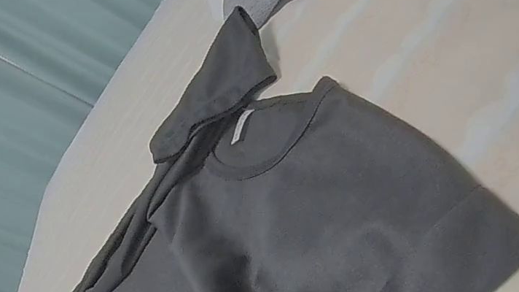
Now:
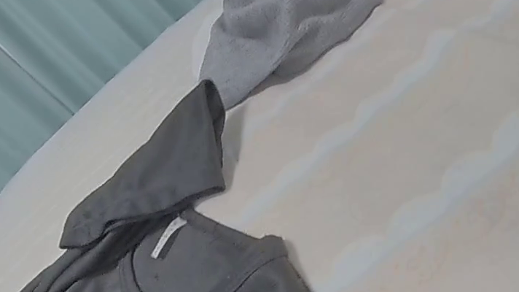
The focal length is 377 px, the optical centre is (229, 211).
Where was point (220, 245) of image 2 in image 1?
[287, 107]
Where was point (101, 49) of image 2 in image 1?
[103, 39]
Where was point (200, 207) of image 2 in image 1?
[261, 96]
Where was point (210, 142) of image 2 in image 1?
[256, 47]
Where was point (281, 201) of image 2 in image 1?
[323, 65]
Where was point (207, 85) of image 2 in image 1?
[239, 10]
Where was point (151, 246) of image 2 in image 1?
[230, 137]
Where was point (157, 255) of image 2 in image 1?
[237, 140]
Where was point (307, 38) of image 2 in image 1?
out of view
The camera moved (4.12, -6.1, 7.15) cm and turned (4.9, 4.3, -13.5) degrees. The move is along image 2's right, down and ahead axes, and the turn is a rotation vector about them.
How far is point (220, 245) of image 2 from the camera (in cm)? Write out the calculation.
Match in image 1: (287, 107)
Lens distortion: small
Without the rotation = (287, 107) rotated by (-4.9, -4.3, 13.5) degrees = (276, 154)
Parallax in y = 154 - 245 = -91 px
Pixels from centre = 154 - 211 = -57 px
Depth = (focal length · move down - pixels from centre · move ahead) / parallax = (377 · (-6.1) - (-57) · 7.15) / (-91) = (-2299.7 - (-407.55)) / (-91) = -1892.15 / (-91) = 20.8 cm
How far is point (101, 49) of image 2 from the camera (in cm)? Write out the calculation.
Match in image 1: (103, 39)
Lens distortion: too large to triangulate
Estimated depth ≈ 142.7 cm
